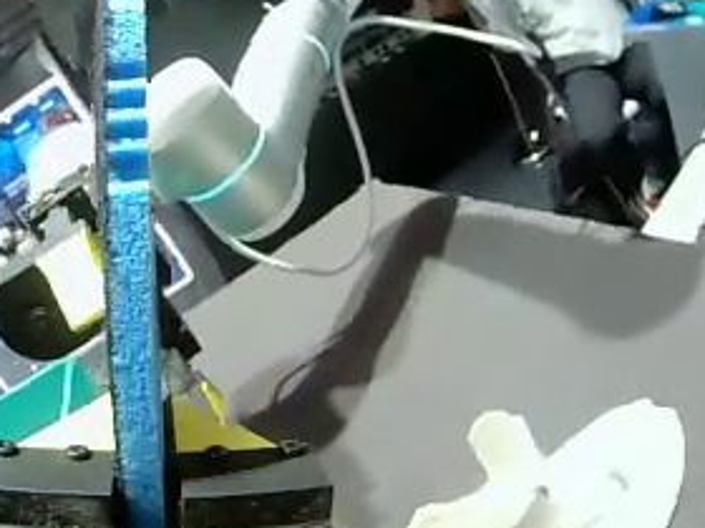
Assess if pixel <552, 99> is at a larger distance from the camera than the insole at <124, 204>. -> yes
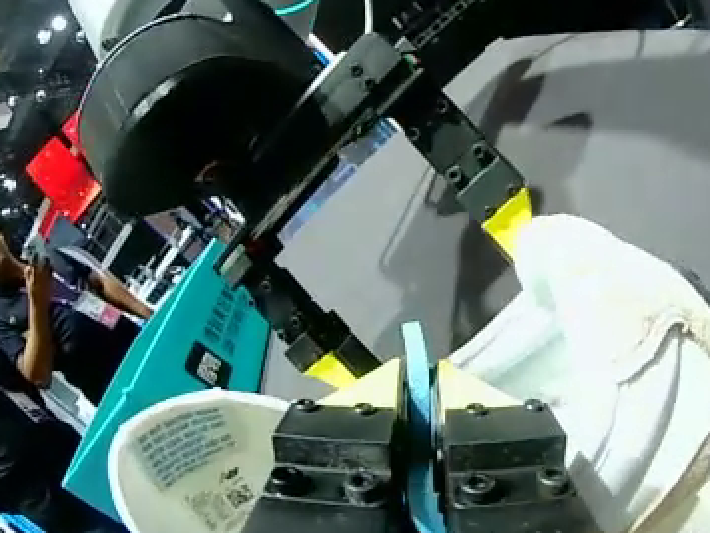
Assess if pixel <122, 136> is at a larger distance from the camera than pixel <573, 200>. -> no
